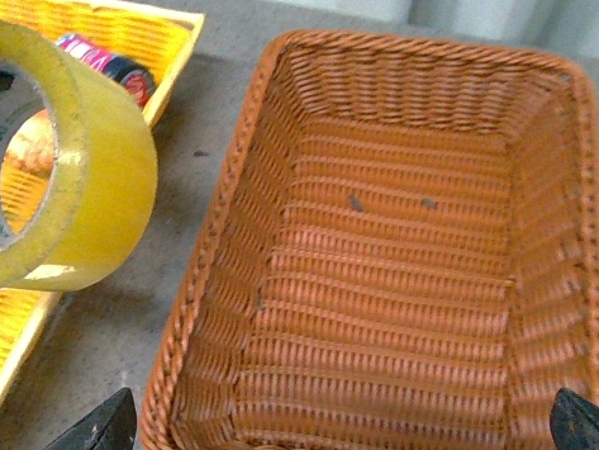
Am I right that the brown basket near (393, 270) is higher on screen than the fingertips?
Yes.
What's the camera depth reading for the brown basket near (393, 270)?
35.4 cm from the camera.
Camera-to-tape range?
About 18.8 cm from the camera.
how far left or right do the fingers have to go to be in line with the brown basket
Should be 6.2 cm right.
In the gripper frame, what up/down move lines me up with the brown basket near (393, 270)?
It's 9.6 cm down.
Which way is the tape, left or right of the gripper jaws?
The answer is left.
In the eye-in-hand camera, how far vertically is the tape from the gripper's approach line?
1.4 cm up in the tool frame.
